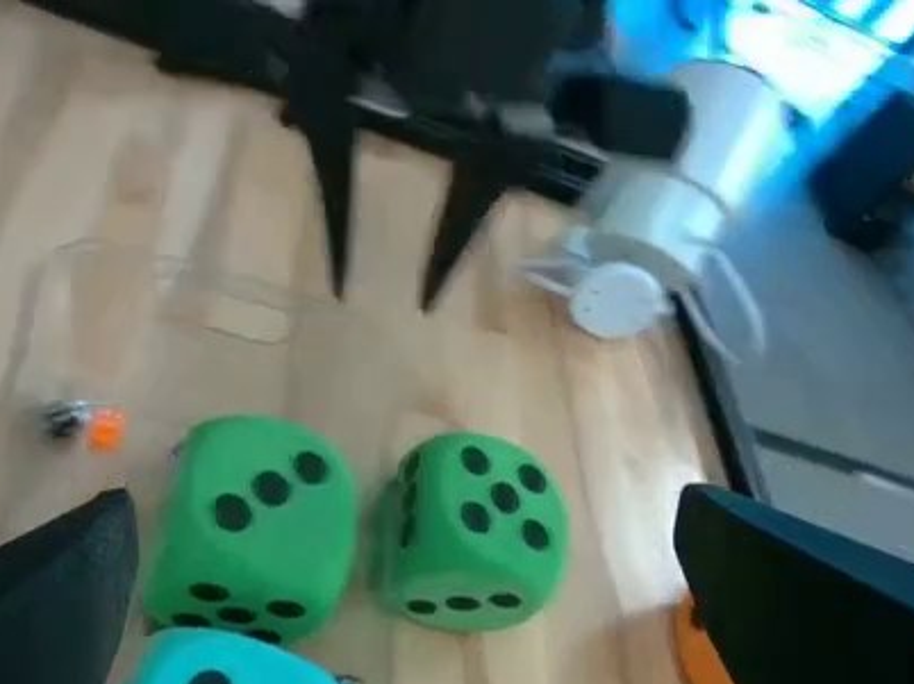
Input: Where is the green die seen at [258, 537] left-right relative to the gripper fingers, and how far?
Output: 0.049m to the left
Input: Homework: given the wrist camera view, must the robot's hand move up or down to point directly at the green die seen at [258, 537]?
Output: down
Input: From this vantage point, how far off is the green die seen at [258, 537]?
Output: about 0.295m
